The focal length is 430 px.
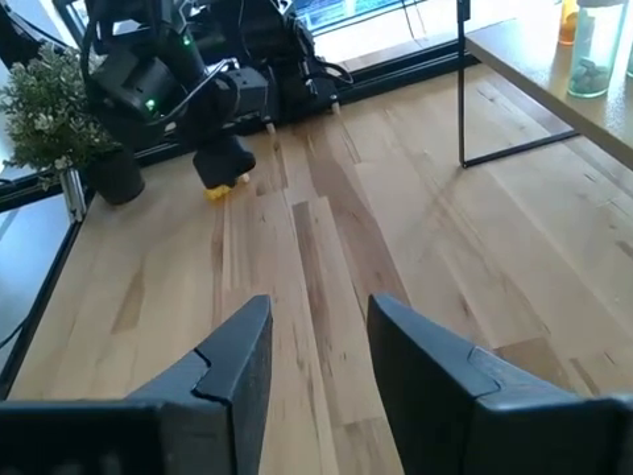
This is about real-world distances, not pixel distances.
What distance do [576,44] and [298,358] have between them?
29.7cm

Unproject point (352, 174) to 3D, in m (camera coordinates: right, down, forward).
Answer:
(0.044, -0.078, 0.540)

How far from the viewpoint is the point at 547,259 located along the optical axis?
1.260ft

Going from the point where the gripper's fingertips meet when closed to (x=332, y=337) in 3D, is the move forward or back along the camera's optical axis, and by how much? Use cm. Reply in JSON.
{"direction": "forward", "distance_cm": 26.3}

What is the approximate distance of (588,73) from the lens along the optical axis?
0.279 m

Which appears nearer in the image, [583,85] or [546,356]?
[583,85]

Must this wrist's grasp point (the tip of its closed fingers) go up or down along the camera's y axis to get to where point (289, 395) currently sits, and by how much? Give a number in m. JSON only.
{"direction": "down", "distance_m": 0.108}

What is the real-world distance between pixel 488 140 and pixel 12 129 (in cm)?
58.3

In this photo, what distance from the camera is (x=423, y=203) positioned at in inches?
18.55

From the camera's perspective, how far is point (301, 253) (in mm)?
456

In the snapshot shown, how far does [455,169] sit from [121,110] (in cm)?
35.9

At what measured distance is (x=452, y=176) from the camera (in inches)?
19.49

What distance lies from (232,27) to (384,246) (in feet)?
1.262

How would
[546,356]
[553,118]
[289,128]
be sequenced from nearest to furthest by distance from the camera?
[546,356] → [553,118] → [289,128]

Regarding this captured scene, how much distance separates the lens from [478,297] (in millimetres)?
371

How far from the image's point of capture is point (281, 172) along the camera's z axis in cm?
58.3

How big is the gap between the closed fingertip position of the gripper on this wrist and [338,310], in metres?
0.287

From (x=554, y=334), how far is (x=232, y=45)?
21.00 inches

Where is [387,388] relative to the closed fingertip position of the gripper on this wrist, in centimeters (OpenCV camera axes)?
(1.3, 1.4, -1.6)

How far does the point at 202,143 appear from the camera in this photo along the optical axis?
0.463 m

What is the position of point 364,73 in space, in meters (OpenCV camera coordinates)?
(0.079, -0.274, 0.719)

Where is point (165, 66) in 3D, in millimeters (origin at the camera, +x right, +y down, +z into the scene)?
(-132, -149, 364)

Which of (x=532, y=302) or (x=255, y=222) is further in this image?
(x=255, y=222)

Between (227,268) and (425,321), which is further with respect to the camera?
(227,268)

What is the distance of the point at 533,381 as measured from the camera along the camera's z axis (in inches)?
2.63

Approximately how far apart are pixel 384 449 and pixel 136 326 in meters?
0.276

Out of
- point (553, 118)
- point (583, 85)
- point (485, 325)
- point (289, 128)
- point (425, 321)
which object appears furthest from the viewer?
point (289, 128)
